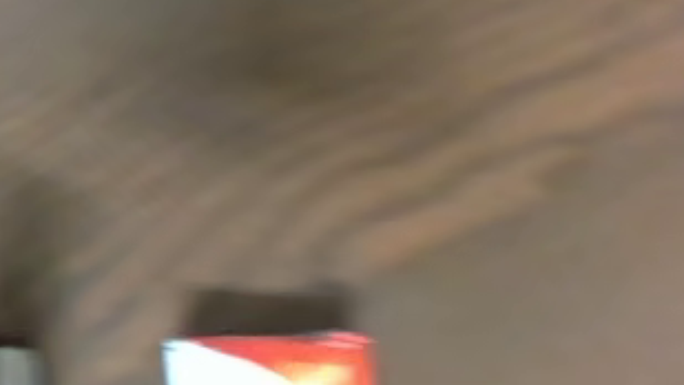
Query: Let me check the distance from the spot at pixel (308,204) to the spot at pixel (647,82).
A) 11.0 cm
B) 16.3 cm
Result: B
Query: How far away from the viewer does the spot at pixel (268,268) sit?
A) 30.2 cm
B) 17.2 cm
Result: A
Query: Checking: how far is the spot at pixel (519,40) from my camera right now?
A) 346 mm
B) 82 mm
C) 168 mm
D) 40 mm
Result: A
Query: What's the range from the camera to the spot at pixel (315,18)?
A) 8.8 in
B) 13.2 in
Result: B
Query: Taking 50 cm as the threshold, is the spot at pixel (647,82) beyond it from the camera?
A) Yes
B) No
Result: B
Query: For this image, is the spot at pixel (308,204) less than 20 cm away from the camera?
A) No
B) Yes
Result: A
